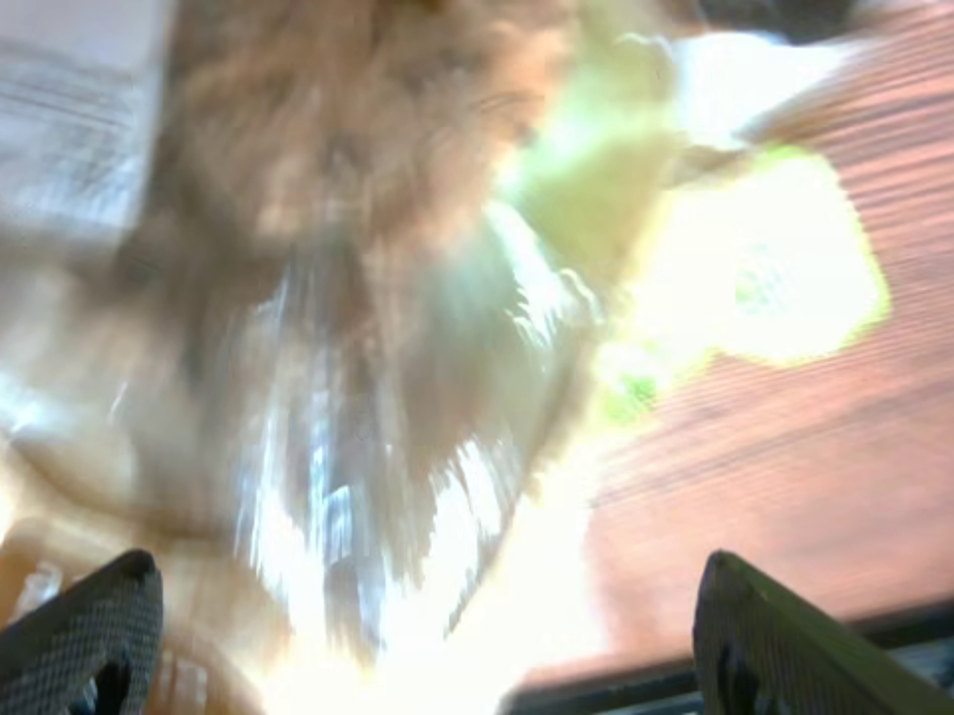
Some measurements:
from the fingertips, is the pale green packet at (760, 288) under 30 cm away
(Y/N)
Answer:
Y.
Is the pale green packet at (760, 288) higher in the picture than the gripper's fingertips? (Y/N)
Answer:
Y.
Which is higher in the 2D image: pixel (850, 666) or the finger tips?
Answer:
The finger tips.
